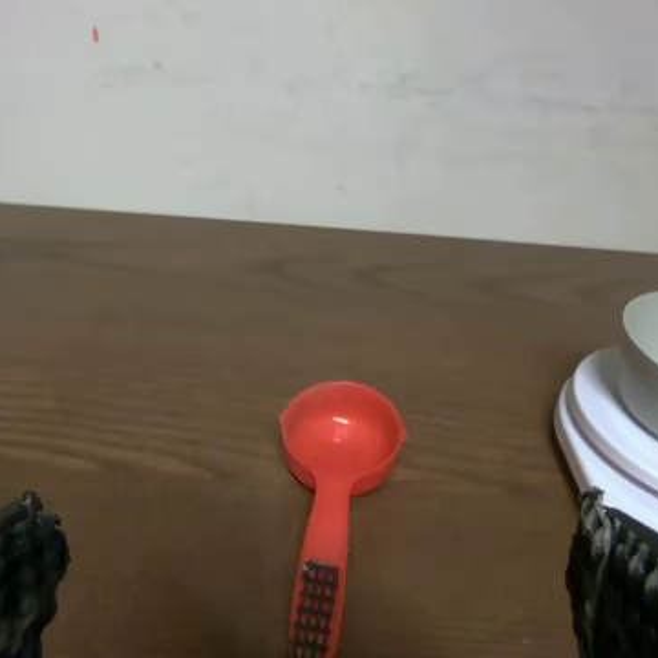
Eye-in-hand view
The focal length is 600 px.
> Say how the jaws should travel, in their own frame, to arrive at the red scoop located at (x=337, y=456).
right 0.8 centimeters, down 13.3 centimeters, forward 19.2 centimeters
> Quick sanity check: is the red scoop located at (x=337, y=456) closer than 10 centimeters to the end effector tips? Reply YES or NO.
NO
